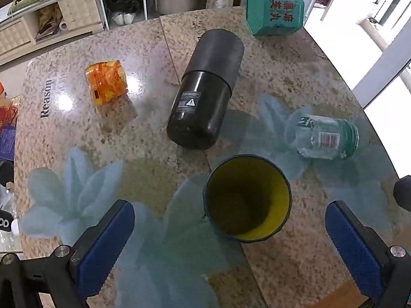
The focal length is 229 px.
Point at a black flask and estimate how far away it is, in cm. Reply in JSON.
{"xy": [206, 95], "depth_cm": 27.6}
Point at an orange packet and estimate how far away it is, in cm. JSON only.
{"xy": [106, 82], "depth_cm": 28.1}
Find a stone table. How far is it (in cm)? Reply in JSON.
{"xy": [149, 50], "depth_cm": 38.7}
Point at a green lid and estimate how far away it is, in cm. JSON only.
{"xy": [349, 139], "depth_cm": 29.7}
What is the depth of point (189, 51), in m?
0.40
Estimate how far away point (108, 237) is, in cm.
8.0
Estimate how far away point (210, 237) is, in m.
0.27
